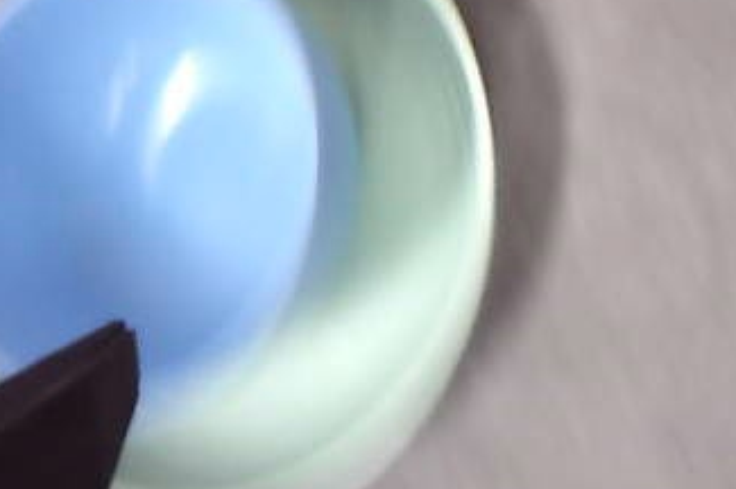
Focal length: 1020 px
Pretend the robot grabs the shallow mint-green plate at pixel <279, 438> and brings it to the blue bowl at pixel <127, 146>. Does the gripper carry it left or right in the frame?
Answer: left
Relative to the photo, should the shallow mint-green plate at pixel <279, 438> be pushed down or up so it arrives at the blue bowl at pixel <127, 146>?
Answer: up
